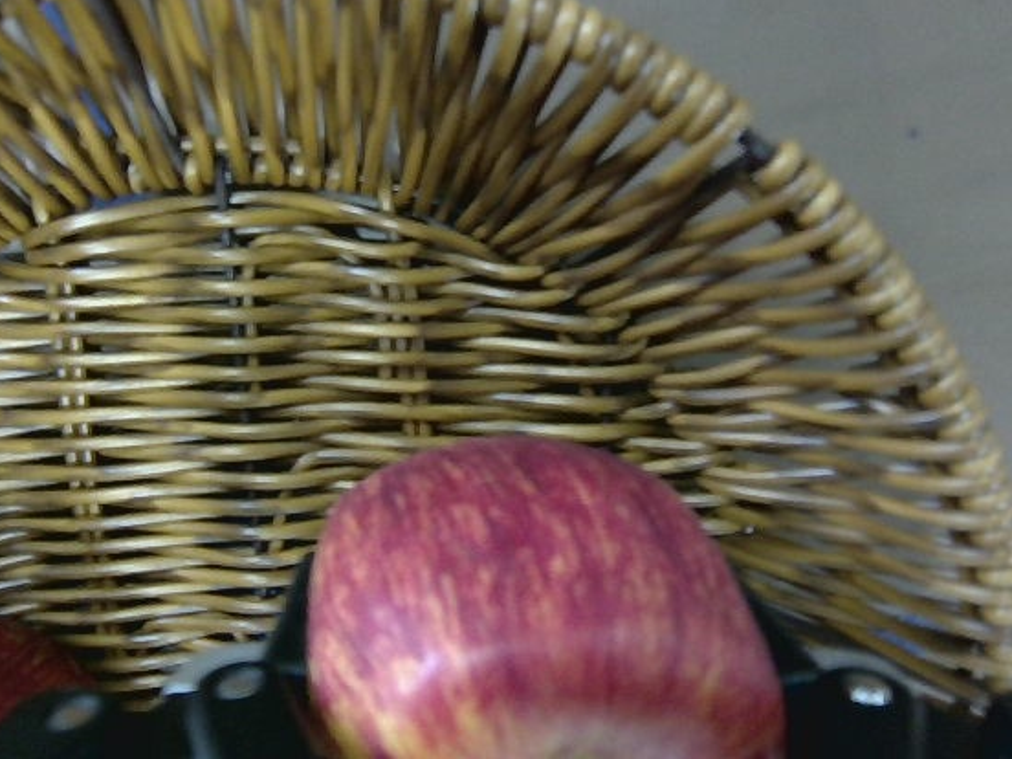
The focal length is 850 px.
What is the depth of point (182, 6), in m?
0.111
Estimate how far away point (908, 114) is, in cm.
14.7
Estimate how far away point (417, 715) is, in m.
0.096
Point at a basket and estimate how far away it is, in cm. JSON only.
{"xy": [237, 209], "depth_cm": 14.8}
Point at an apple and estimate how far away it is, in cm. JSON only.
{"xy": [523, 598], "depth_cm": 9.9}
